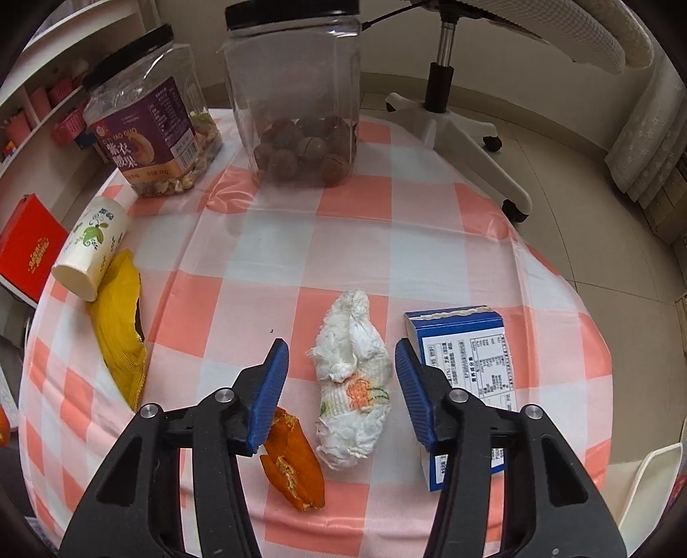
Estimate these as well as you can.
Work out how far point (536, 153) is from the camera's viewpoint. Roughly 694 millimetres
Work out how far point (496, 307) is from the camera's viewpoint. Roughly 156 millimetres
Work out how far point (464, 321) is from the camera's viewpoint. Roughly 139 millimetres
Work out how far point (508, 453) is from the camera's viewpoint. Roughly 61 millimetres
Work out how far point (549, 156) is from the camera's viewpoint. Roughly 697 millimetres
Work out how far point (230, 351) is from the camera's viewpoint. Roughly 149 millimetres
